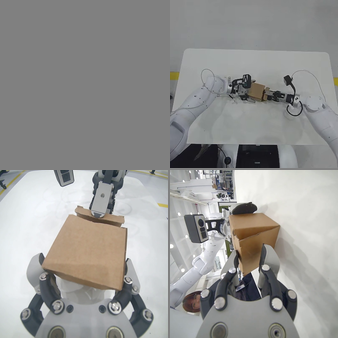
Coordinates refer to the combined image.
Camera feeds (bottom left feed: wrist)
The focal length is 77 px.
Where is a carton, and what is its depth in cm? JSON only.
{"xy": [88, 246], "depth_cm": 8.4}
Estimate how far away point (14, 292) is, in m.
0.127
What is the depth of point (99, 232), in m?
0.093
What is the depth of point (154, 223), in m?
0.228
